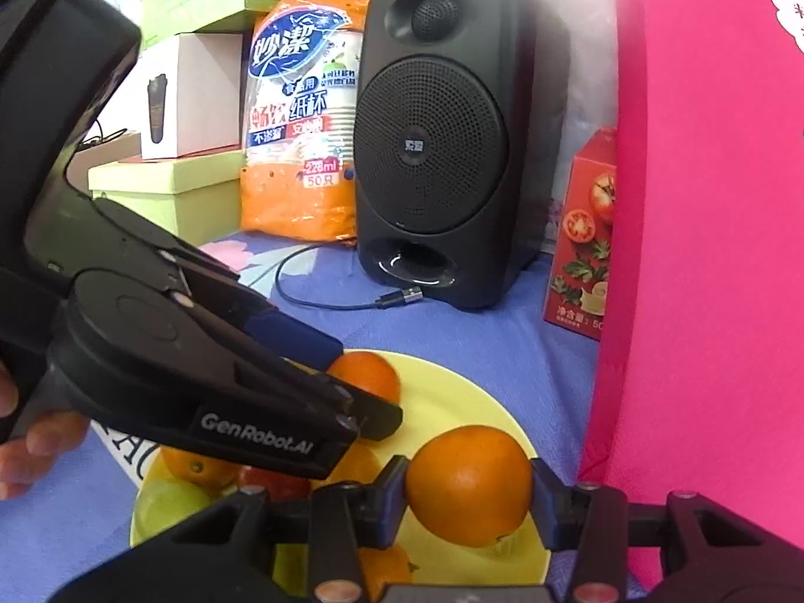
### Suppose a cable pulls the smooth orange at (469, 482) and the speaker toward the lens at the same speed. Does the smooth orange at (469, 482) arrive first?
yes

### Pulling the pink bag at (764, 378) to centre it in the picture: is the trailing edge its right or left side?
right

### Imagine walking toward the camera from a point far beyond both objects along its line of sight. Which would you reach second, the smooth orange at (469, 482) or the speaker?
the smooth orange

### Does a band rising from the image's bottom edge touch the smooth orange at (469, 482) before it touches the speaker?
yes

